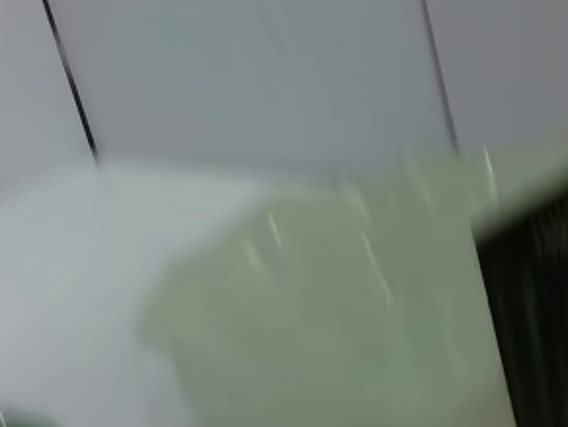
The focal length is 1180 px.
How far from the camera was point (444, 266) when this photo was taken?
0.515m

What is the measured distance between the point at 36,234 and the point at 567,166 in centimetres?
40.2

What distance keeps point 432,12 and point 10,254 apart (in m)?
0.324

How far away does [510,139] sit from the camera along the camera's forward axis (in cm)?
61.5

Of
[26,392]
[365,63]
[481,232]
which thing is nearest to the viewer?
[481,232]

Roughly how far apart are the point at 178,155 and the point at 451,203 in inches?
15.41

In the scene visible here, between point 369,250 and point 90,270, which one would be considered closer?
point 369,250

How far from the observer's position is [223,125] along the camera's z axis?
81.8 centimetres

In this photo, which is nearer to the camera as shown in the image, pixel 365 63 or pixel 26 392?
pixel 26 392

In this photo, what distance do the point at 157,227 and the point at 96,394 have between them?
8.83 inches

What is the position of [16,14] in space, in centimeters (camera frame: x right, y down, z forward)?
(-21.1, -15.7, 92.8)

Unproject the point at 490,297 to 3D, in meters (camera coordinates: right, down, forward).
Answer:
(0.049, 0.020, 0.280)

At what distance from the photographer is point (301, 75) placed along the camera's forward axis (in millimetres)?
727

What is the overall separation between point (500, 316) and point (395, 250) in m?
0.235

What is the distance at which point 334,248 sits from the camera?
51.0cm

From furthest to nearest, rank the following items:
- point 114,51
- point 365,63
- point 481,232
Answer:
1. point 114,51
2. point 365,63
3. point 481,232

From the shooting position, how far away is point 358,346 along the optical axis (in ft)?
1.584

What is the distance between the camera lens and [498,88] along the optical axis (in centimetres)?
60.8

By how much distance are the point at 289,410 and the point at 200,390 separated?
0.033 m

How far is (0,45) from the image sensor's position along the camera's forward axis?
0.924 m

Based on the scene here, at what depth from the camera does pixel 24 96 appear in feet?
3.090

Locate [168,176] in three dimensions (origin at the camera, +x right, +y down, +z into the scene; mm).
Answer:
(-83, -27, 846)

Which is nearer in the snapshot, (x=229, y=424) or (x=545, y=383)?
(x=545, y=383)
